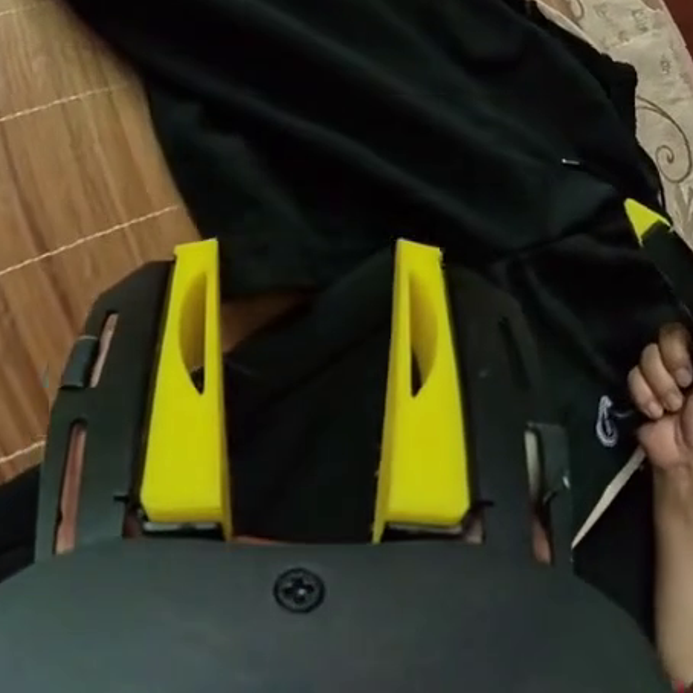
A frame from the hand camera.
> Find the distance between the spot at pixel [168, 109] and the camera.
approximately 18.2 cm
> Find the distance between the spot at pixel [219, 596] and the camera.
approximately 5.1 cm
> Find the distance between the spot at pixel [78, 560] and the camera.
approximately 5.1 cm
